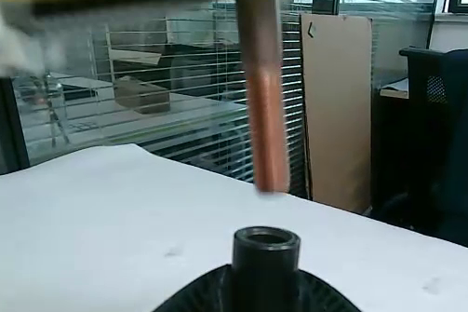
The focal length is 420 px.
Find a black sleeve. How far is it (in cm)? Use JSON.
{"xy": [265, 267], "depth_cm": 11.8}
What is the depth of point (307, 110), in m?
1.209
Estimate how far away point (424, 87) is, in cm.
61.0
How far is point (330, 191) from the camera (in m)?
1.439
